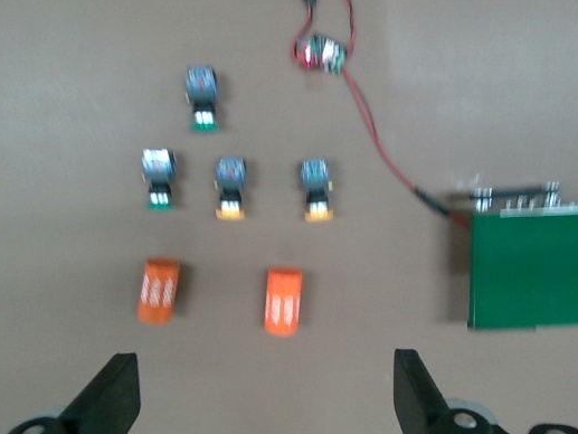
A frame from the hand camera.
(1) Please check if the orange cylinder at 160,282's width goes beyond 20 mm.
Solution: yes
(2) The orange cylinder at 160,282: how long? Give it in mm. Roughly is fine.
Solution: 90
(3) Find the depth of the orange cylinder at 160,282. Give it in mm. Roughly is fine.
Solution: 577
